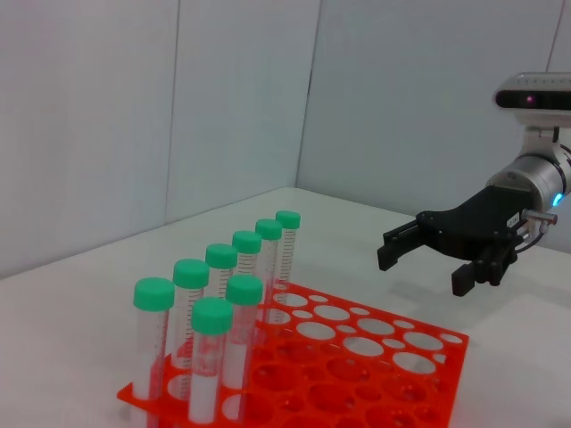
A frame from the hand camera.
Need the camera-distance difference: pixel (313, 130) minus the rack at pixel (375, 358).
Answer:
65.0 centimetres
Need the camera-distance difference: pixel (84, 300) minus pixel (114, 349).
Answer:
6.8 centimetres
Need the camera-distance difference: pixel (559, 394) minus pixel (400, 349).
Answer:
7.5 centimetres
How far off is pixel (188, 408) from whoever took this picture?
Answer:
29.0 centimetres
need distance pixel (339, 172) to pixel (188, 408)
Answer:
76.7 centimetres
Does pixel (339, 172) lie beyond 200 centimetres of the camera? Reply YES or NO.
Answer:
NO
